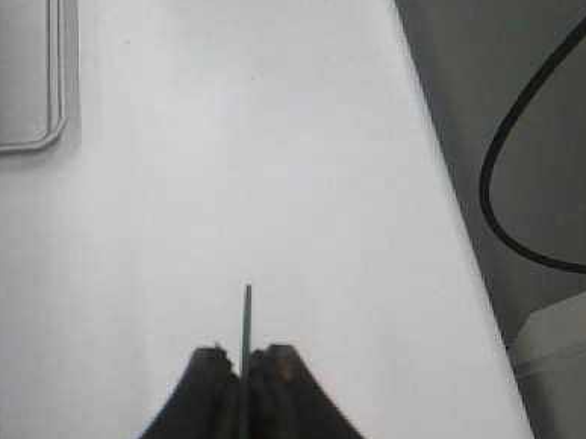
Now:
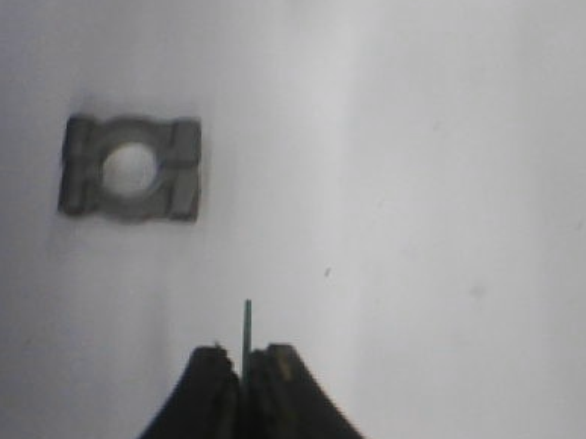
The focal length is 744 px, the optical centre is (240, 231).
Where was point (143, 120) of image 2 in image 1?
out of view
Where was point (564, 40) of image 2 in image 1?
[330, 291]
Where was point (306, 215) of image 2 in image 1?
out of view
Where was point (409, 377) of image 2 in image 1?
out of view
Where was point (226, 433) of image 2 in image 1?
on the gripper
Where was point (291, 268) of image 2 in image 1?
out of view
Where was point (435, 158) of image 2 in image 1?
hidden
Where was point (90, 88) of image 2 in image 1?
out of view
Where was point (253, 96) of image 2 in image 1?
[39, 388]
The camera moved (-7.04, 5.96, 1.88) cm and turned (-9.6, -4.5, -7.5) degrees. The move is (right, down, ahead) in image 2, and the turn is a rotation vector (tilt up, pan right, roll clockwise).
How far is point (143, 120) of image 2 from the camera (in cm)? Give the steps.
Match in image 1: out of view, so can't triangulate
Estimated depth ≈ 30.2 cm
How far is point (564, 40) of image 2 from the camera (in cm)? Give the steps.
Match in image 1: (330, 291)
Lens distortion: small
Without the rotation = (330, 291) rotated by (9.6, 4.5, 7.5) degrees = (389, 182)
Disparity in x = 389 - 564 = -175 px
Pixels from centre = 389 - 240 = 149 px
Depth = (focal length × move right - pixels from centre × move ahead) / disparity = (744 × (-7.04) - 149 × 1.88) / (-175) = (-5237.76 - 280.12) / (-175) = -5517.88 / (-175) = 31.5 cm
